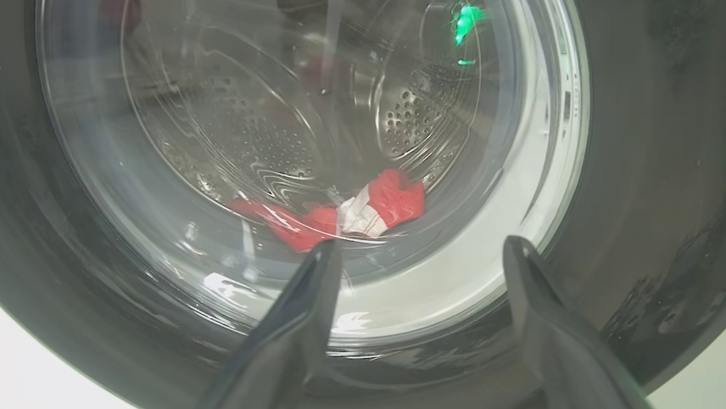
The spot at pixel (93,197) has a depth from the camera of 32.2 cm.
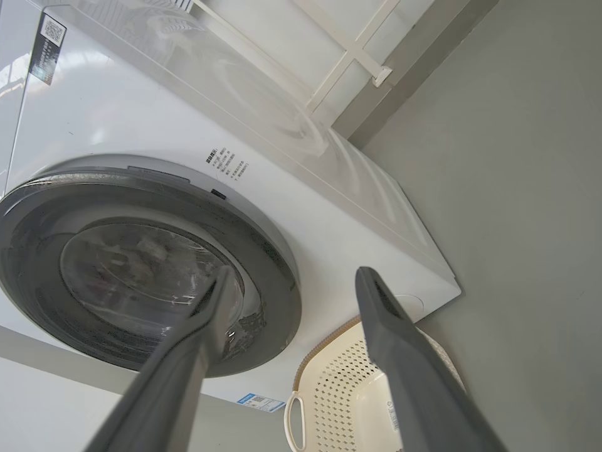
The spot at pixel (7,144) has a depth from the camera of 36.9 cm.
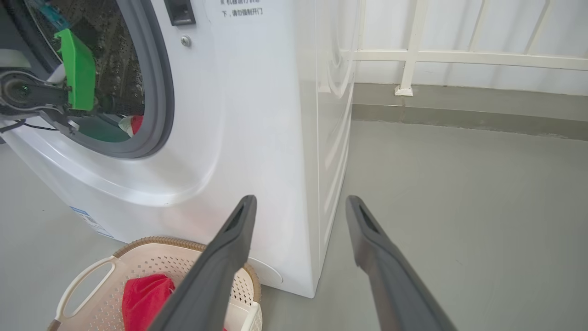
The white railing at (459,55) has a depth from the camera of 87.1 cm.
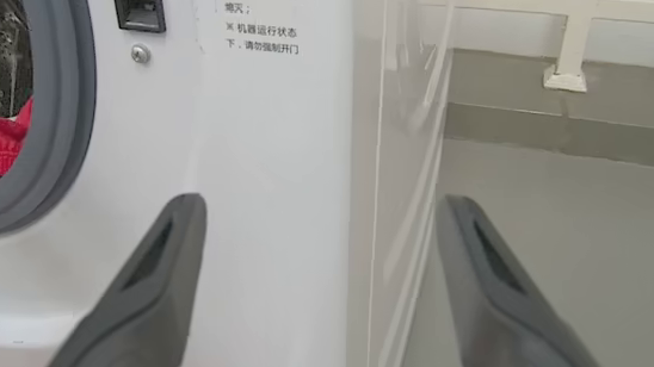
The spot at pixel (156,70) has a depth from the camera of 25.9 cm.
